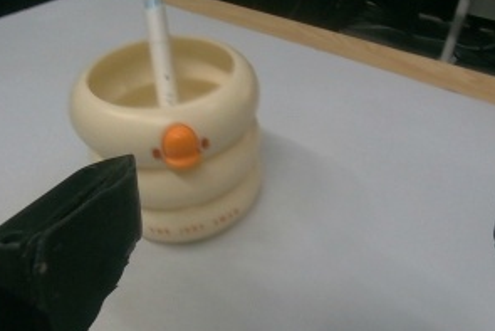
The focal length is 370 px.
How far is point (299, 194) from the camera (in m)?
0.262
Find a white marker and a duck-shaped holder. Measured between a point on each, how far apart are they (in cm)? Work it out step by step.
White marker: pixel (158, 27), depth ~ 21.3 cm
Duck-shaped holder: pixel (192, 140), depth ~ 17.1 cm
Gap in the image plane ~ 7.3 cm
Depth gap = 21.3 - 17.1 = 4.2 cm
Straight-line distance = sqrt(gap in the image plane**2 + depth gap**2) = sqrt(7.3**2 + 4.2**2) = 8.4 cm
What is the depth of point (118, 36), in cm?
44.8
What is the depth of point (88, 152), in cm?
29.1
